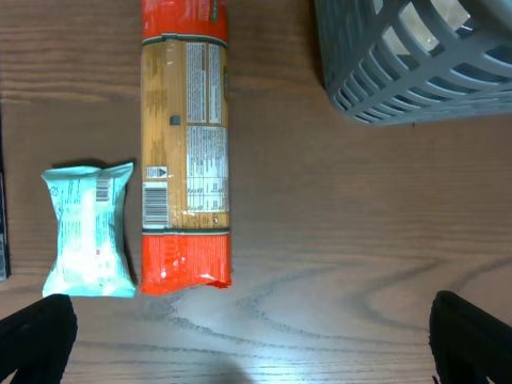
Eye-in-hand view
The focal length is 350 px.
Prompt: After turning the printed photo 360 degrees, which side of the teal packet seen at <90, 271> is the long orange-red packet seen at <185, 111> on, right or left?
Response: Right

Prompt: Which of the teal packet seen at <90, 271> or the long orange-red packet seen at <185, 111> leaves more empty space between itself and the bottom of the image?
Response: The long orange-red packet

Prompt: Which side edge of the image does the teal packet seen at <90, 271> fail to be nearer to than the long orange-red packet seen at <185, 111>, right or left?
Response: Right

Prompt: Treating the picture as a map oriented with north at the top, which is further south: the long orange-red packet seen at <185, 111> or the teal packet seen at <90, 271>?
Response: The teal packet

